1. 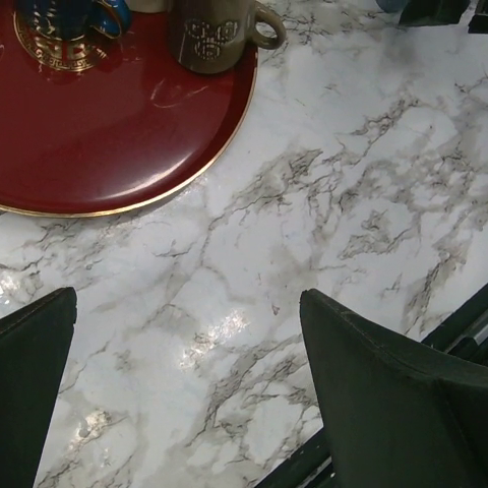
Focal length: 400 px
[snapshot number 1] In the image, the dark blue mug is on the left.
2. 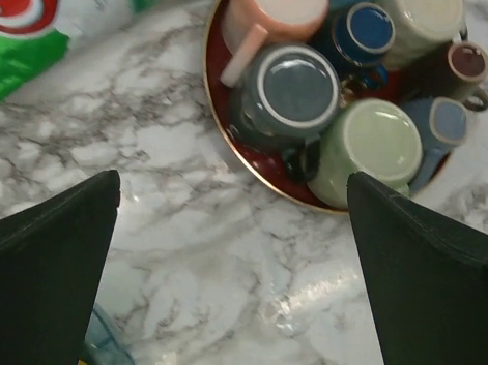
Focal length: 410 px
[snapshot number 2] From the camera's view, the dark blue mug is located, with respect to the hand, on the right.
